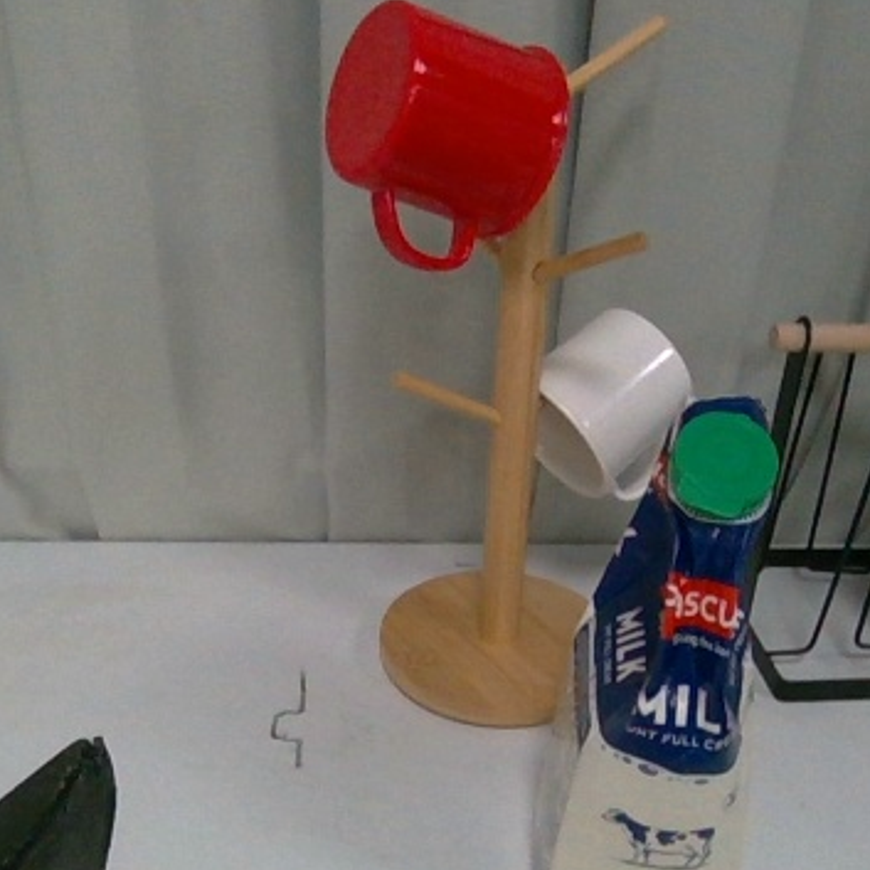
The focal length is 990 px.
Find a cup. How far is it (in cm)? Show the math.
Position in the image: (444, 114)
Edge pixels: (398, 258), (477, 29)
Size in the image = sqrt((477 - 398)**2 + (258 - 29)**2) = 242 px
True size ~ 8.2 cm
Depth = focal length * true size / size in the image = 990 * 8.2 / 242 = 33.5 cm
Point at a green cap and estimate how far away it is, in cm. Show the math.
Position in the image: (723, 454)
Edge pixels: (671, 465), (777, 465)
Size in the image = 777 - 671 = 106 px
True size ~ 2.9 cm
Depth = focal length * true size / size in the image = 990 * 2.9 / 106 = 27.1 cm
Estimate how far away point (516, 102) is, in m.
0.344
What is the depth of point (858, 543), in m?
0.589
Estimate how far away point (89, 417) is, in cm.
54.7
